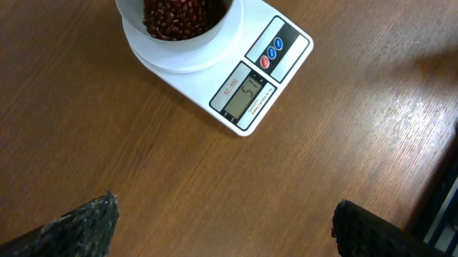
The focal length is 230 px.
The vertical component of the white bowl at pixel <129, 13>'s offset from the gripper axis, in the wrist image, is eight centimetres up.
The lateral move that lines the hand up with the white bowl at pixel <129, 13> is ten centimetres left.
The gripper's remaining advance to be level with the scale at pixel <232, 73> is twenty-one centimetres.
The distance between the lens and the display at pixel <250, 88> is twenty-eight centimetres.
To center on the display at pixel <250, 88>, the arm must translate right.
